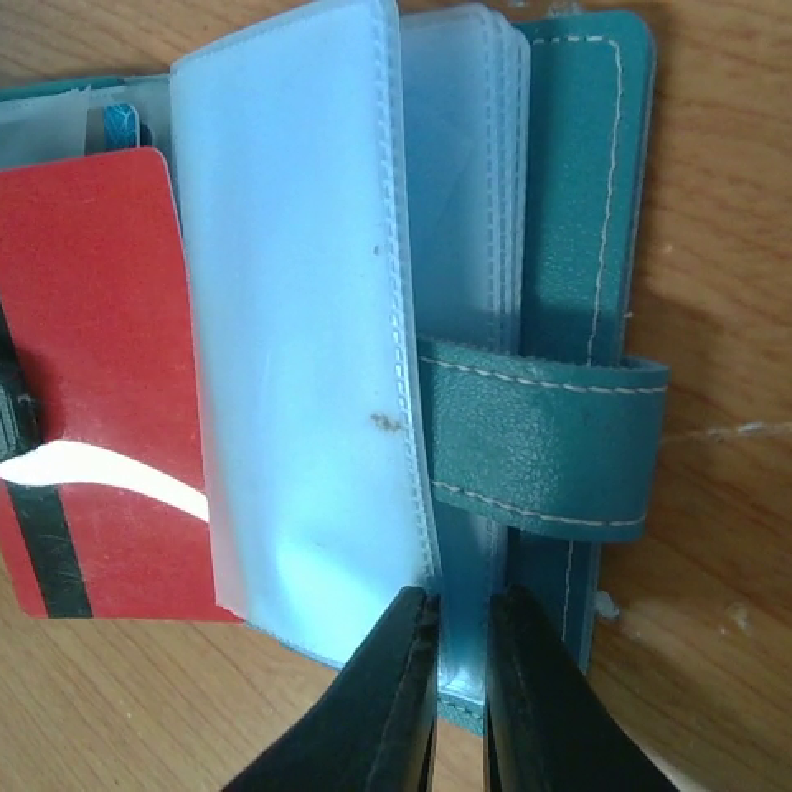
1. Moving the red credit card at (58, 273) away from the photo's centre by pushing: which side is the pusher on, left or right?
right
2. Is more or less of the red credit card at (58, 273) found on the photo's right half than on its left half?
less
